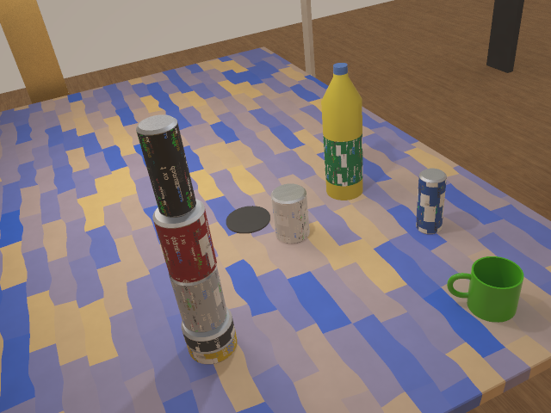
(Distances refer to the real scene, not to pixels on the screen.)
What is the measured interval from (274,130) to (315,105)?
204mm

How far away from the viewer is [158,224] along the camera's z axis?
0.71 metres

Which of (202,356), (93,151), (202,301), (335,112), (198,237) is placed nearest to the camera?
(198,237)

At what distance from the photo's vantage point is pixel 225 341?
2.758 feet

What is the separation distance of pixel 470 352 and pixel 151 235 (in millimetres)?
712

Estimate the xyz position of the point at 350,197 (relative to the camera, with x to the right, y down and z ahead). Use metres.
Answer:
(0.177, -0.021, 1.212)

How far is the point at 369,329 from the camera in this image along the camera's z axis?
0.89m

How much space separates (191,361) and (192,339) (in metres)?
0.07

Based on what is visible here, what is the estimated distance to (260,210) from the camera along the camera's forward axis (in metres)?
1.21

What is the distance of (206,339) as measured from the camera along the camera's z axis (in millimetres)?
820

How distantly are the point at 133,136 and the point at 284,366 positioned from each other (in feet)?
3.38

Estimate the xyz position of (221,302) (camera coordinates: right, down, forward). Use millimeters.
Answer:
(-86, 153, 822)

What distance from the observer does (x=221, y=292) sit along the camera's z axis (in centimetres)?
82.1

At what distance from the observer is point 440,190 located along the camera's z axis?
1.02 metres

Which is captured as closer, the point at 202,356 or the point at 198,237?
the point at 198,237

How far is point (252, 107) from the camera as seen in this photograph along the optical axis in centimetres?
171.4

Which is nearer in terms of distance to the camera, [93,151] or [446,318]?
[446,318]
